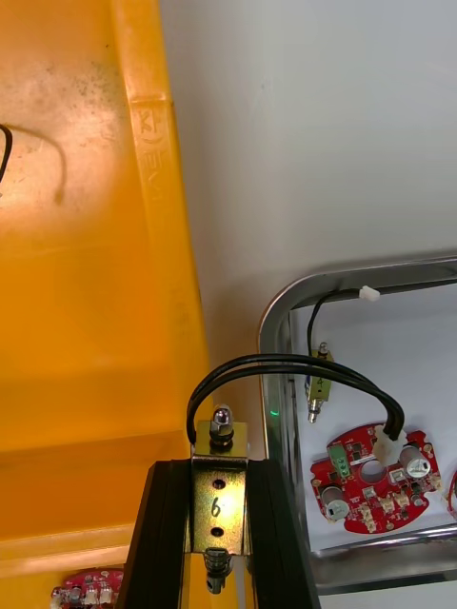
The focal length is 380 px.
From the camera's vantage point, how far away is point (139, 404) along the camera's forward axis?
25.0 centimetres

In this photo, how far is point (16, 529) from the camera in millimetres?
201

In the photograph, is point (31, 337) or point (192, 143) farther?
point (31, 337)

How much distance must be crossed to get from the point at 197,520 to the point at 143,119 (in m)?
0.131

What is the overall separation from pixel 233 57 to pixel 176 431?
22.9cm

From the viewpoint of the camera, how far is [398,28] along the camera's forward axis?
0.189 metres

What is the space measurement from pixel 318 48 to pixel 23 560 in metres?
0.314

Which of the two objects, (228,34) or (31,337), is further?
(31,337)

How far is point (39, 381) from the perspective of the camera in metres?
0.240

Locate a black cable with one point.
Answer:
[287, 358]

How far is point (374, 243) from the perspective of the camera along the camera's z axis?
0.225 m

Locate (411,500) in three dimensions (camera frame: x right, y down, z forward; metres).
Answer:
(0.144, 0.154, 0.276)

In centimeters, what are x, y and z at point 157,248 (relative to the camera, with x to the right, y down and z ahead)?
(-2.5, -1.9, 15.2)

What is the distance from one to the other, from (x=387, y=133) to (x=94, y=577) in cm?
36.4

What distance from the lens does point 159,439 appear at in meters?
0.253

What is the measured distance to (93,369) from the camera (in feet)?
0.787

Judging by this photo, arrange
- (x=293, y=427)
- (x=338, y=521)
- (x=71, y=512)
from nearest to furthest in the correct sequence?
(x=71, y=512), (x=293, y=427), (x=338, y=521)

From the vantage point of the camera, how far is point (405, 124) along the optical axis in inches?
8.04
